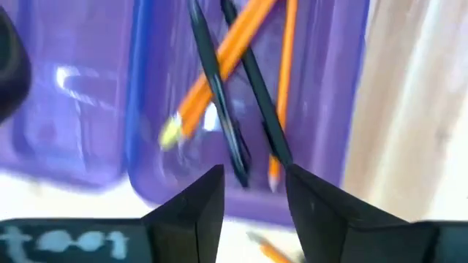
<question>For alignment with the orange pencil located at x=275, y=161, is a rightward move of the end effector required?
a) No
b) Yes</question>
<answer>b</answer>
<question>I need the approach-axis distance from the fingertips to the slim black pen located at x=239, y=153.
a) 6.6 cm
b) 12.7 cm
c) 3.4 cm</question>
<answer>a</answer>
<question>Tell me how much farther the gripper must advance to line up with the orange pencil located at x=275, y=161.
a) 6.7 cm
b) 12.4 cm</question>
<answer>a</answer>
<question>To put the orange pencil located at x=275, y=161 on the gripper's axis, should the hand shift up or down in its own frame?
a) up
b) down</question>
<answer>b</answer>
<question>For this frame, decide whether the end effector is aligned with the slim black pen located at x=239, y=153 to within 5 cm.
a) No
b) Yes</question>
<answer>b</answer>
